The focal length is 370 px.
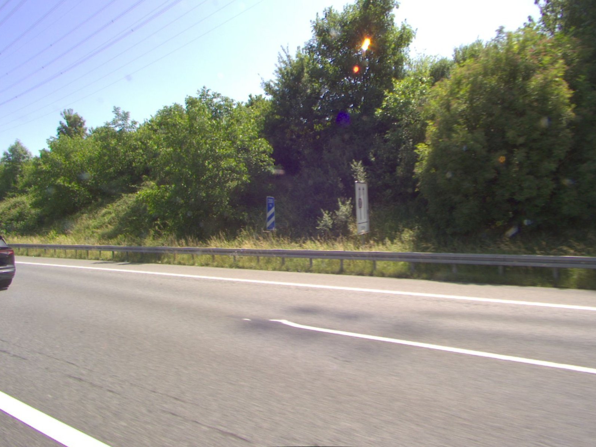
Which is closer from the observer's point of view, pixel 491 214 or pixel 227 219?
pixel 491 214

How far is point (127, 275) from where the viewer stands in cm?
1317

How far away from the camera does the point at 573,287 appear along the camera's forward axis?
9406 mm

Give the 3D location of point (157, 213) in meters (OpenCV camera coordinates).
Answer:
(-8.21, -0.57, 21.74)

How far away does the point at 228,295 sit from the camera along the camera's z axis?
871cm

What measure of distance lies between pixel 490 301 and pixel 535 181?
7315 mm

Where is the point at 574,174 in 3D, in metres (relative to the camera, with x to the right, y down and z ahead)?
(9.91, -1.70, 12.76)

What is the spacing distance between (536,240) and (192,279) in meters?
12.7

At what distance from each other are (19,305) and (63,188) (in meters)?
31.5

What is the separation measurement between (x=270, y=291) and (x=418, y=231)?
8.85 metres

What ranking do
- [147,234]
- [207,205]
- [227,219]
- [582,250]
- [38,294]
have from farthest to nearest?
[147,234] > [227,219] > [207,205] > [582,250] > [38,294]

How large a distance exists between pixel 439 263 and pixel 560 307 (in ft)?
14.8

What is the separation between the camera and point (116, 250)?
22109 mm

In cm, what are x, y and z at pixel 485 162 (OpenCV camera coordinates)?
(704, -219, 1346)

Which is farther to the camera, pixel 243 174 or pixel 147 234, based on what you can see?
pixel 147 234

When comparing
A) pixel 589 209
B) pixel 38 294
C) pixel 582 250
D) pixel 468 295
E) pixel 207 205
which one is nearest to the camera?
pixel 468 295

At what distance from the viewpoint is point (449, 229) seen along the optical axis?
1530 cm

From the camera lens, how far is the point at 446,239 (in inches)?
605

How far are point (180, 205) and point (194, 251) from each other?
597cm

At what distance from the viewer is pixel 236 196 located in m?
23.1

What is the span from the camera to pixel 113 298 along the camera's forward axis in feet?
27.9

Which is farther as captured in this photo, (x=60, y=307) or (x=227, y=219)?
(x=227, y=219)

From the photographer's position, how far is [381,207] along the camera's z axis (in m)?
19.0
